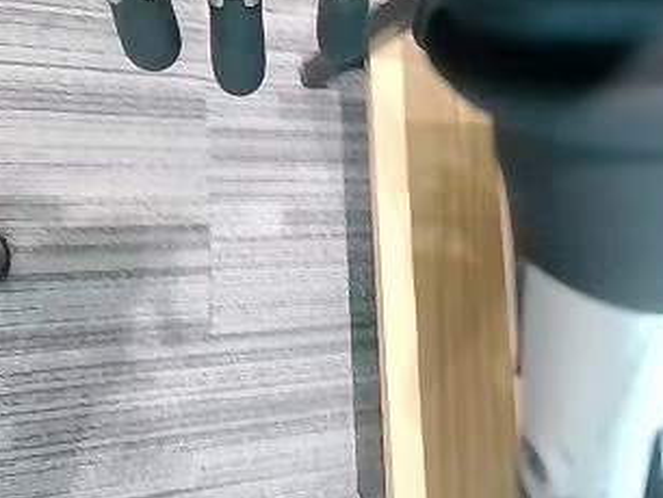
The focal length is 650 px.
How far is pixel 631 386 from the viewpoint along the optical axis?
0.07 metres

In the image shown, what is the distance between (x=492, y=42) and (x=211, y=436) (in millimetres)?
564

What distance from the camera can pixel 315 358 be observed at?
2.032 ft

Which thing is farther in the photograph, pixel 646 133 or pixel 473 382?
pixel 473 382

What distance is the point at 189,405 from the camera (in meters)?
0.57

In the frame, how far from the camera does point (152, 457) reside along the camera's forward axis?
1.825 feet

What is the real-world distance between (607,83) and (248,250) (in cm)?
54.6

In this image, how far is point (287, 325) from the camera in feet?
1.99

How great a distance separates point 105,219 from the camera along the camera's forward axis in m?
0.53

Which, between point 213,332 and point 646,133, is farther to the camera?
point 213,332

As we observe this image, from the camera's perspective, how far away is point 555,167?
5.7 cm

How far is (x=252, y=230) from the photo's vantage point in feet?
1.94

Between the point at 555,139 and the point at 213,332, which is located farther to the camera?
the point at 213,332

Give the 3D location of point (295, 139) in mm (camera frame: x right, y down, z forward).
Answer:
(-34, -104, 607)

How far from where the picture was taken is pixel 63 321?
522 millimetres

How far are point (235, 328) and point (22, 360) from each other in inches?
6.82

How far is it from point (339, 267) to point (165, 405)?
0.20 meters

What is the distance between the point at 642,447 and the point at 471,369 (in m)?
0.49

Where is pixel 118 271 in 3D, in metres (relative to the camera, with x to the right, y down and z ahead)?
(-0.178, 0.018, 0.540)

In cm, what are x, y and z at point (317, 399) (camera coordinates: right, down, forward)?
(-1.4, 13.6, 62.1)

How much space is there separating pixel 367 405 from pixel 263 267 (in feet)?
0.56
